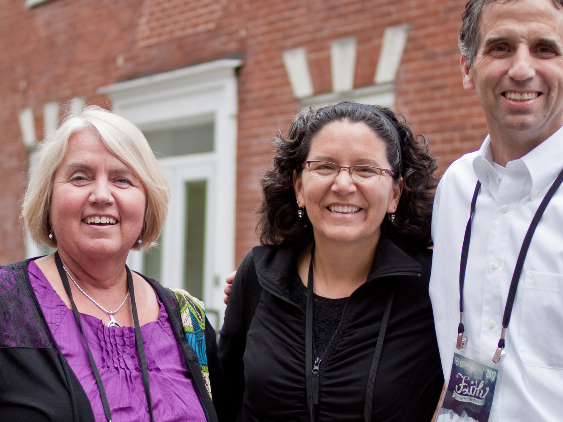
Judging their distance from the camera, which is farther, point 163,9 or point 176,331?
point 163,9

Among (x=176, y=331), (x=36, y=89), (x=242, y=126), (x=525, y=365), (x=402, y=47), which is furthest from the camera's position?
(x=36, y=89)

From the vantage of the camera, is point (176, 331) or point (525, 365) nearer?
point (525, 365)

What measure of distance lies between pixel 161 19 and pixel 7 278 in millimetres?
6678

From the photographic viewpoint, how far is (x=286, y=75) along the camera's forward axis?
24.2 ft

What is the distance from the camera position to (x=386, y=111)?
268 cm

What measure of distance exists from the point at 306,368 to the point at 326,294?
0.79ft

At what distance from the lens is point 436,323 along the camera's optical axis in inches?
95.6

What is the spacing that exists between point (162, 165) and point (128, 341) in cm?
653

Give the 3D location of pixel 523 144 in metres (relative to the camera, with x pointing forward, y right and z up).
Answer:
(2.26, 0.59, 0.16)

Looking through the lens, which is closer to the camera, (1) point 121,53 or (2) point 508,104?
(2) point 508,104

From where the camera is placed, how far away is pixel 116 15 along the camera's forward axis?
30.1 ft

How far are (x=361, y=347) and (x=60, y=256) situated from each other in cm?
84

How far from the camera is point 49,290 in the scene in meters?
2.37

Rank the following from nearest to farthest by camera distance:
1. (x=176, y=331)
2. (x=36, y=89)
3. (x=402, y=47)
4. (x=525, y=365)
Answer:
(x=525, y=365)
(x=176, y=331)
(x=402, y=47)
(x=36, y=89)

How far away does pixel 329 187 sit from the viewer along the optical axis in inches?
98.4

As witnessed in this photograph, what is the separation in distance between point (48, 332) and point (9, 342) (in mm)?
100

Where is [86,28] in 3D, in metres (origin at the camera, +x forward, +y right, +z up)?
(9.58, -2.02, 1.88)

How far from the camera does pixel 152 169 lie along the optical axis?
255 cm

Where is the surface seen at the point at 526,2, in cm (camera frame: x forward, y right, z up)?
(220, 57, 48)

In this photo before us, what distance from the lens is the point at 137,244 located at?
8.88ft

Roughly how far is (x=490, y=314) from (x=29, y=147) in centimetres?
872

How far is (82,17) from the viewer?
31.6 ft
